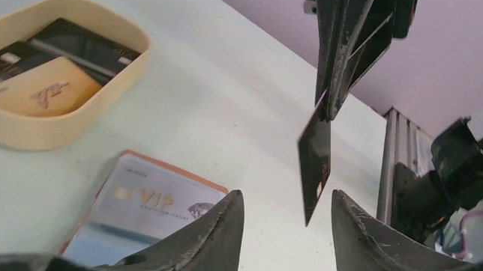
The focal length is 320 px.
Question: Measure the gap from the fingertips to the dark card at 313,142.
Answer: 5.2 centimeters

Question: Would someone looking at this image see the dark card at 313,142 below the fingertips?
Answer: no

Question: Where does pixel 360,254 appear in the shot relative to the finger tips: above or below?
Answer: below

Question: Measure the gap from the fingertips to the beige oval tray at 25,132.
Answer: 21.1 centimeters

